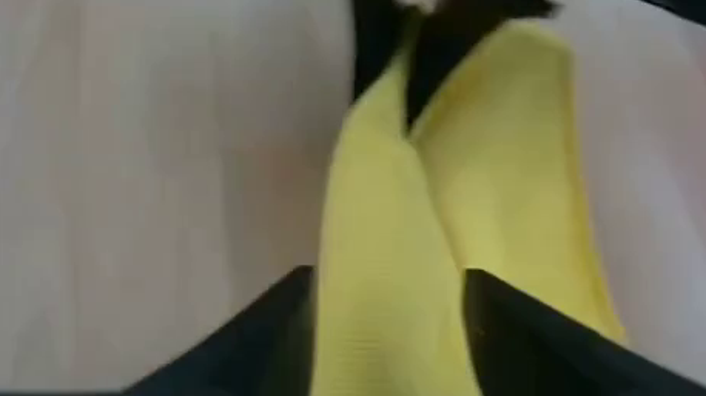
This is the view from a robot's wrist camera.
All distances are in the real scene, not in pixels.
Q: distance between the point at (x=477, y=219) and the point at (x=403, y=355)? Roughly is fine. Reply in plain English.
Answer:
Looks like 3 inches.
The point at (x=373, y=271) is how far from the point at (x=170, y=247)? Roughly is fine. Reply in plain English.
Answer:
Just about 3 inches.
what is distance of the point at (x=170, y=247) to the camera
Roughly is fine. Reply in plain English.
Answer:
I'd estimate 6 inches.
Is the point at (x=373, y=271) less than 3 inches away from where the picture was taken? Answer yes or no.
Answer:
No
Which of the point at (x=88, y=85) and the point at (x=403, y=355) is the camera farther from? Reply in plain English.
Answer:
The point at (x=88, y=85) is further away.
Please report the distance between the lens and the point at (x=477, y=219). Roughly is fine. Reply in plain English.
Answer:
Close to 8 inches.
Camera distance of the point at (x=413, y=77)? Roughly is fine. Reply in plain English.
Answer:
Looks like 7 inches.
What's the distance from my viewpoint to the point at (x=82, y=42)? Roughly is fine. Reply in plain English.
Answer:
It's 7 inches away.
